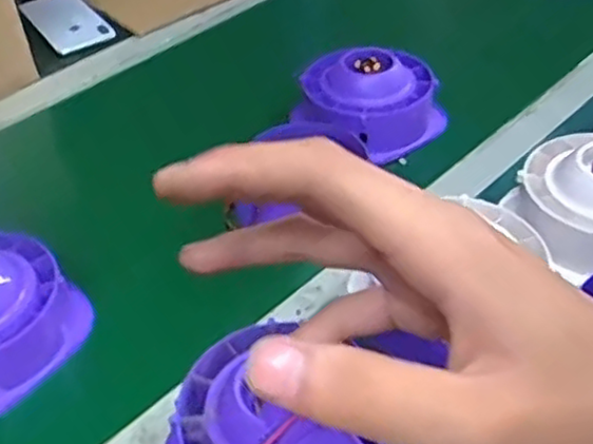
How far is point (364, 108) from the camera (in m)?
0.70
